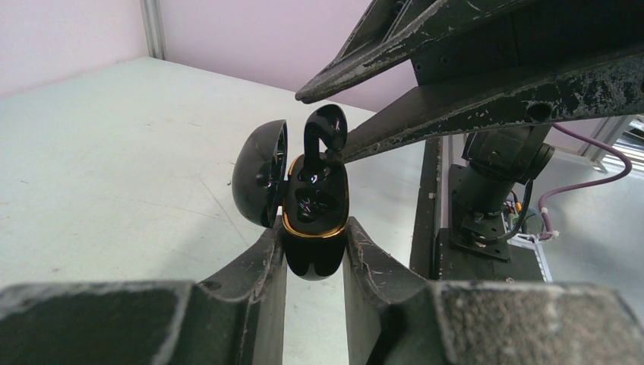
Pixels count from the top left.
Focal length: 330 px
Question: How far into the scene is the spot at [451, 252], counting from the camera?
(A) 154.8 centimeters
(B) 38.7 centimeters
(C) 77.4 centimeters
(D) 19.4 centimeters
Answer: B

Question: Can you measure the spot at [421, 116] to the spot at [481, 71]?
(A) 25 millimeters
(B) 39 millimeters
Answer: B

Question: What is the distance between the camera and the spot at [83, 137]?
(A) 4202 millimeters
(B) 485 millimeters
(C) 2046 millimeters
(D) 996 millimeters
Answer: B

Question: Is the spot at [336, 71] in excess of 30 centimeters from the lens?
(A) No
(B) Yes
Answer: A

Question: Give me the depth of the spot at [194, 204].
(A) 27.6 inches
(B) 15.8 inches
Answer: B

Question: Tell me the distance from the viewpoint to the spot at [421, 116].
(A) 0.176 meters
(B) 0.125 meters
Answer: B

